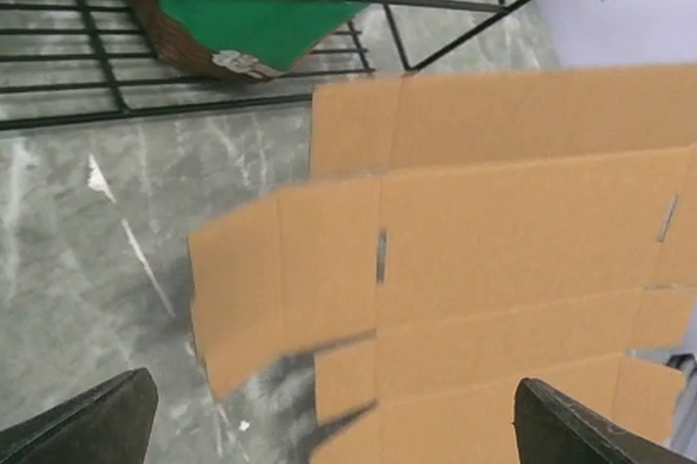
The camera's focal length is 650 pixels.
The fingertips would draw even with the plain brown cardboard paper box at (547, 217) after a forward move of 0.173 m.
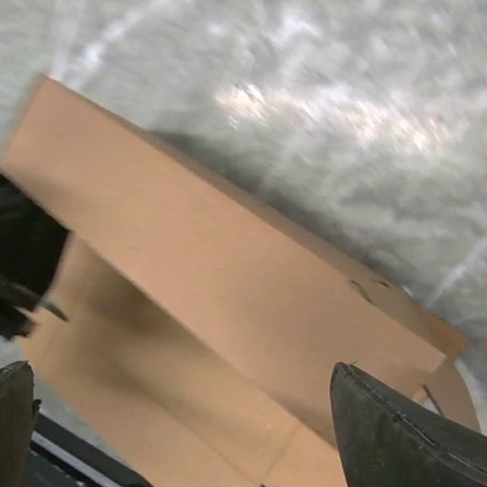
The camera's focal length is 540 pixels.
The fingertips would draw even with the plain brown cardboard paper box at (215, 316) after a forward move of 0.048 m.
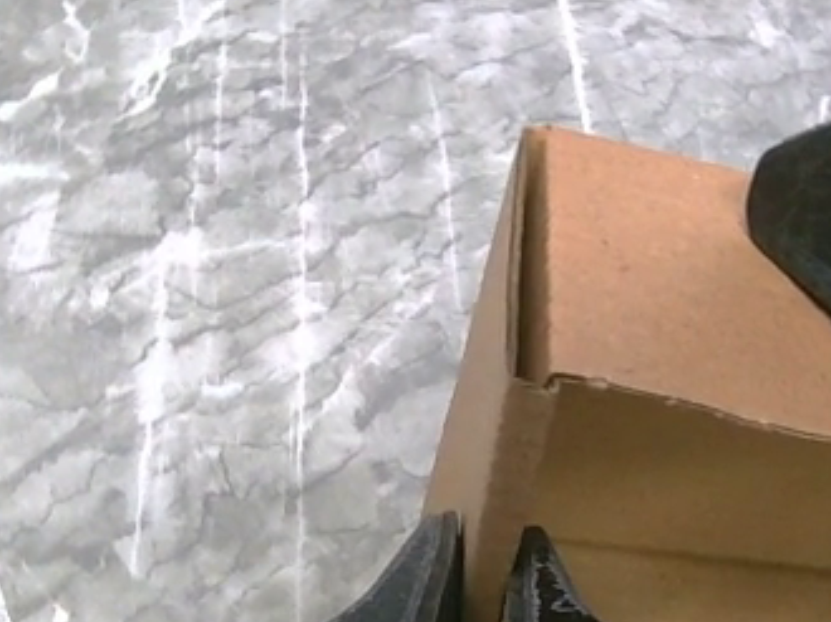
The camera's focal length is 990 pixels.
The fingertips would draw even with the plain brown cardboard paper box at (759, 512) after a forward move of 0.031 m.
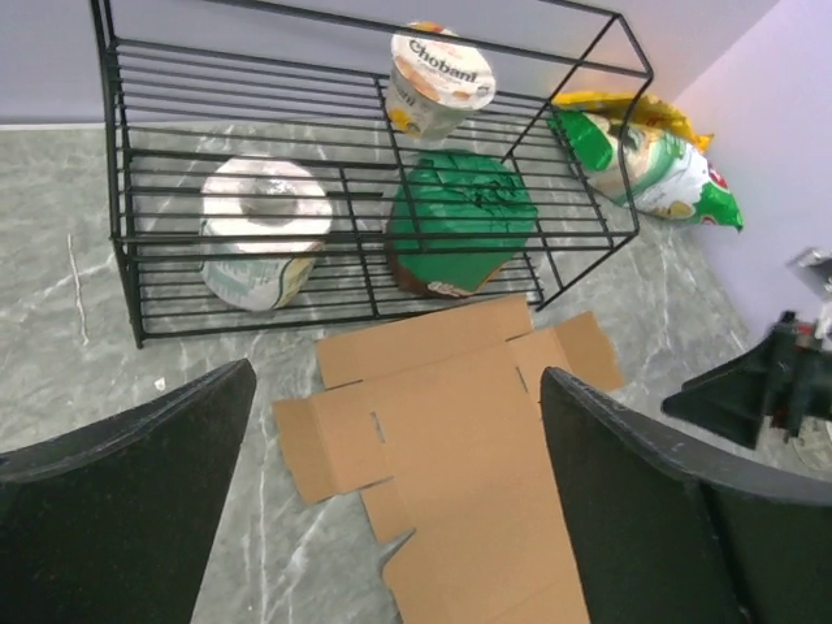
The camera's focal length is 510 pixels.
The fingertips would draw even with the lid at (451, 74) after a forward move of 0.339 m.
